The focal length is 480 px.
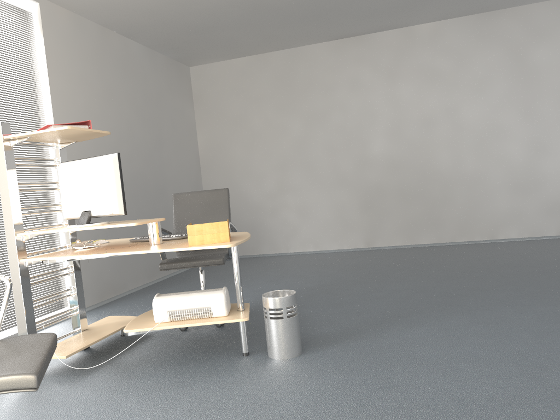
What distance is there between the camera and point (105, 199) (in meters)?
2.91

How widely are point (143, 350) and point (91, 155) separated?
2514 millimetres

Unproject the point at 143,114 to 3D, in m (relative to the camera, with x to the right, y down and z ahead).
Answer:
(-1.70, -1.19, 6.06)

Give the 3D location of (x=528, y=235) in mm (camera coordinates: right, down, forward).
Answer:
(3237, 332, 6330)

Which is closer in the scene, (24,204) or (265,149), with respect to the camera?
(24,204)

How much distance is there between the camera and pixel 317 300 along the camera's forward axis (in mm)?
4196

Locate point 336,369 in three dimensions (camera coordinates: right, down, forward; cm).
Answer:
(30, 86, 260)

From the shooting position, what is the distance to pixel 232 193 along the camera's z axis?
741 centimetres

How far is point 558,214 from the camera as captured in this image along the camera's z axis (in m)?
6.22

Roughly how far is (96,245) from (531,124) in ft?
18.0

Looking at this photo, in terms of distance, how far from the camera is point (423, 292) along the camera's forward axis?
410 cm

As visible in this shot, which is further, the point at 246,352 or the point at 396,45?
the point at 396,45

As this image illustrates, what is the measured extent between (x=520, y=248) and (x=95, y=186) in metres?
4.88

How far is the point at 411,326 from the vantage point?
3.22 m

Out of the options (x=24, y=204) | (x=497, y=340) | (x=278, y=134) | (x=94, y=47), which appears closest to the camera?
(x=497, y=340)

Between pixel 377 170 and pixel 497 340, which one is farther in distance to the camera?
pixel 377 170

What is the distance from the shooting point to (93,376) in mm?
2881

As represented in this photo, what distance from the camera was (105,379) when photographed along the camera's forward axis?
2.81 m

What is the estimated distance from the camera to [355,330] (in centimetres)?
325

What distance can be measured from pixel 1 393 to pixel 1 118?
10.9 feet

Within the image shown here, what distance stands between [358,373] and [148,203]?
4131 mm

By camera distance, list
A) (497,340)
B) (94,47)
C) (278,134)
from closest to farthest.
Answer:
(497,340)
(94,47)
(278,134)

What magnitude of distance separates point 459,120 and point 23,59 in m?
5.15
